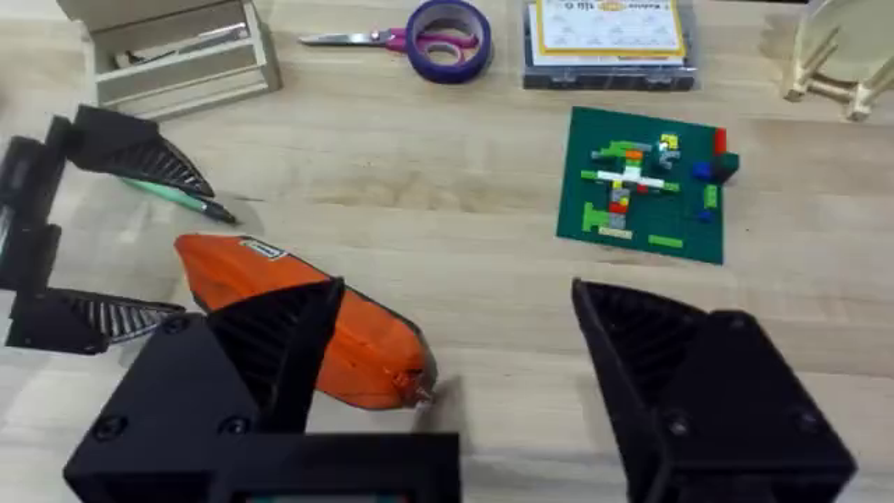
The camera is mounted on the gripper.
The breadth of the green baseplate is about 15.5 cm.
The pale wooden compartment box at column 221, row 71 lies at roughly 57.5 cm from the camera.
